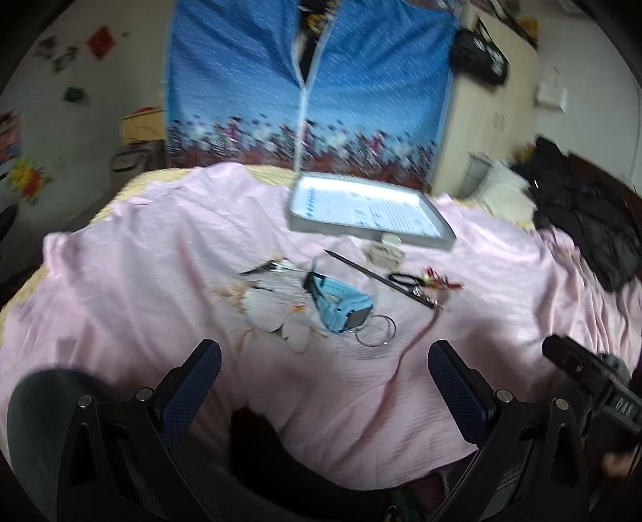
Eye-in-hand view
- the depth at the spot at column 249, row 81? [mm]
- Roughly 896 mm from the viewpoint.
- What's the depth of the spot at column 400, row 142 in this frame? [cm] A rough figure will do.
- About 114 cm from the camera.
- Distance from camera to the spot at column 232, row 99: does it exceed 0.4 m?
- Yep.
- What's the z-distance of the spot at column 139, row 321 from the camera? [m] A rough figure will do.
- About 0.18 m from the camera.
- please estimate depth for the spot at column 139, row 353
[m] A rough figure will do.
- That's 0.16 m.
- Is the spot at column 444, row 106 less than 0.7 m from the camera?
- Nope.
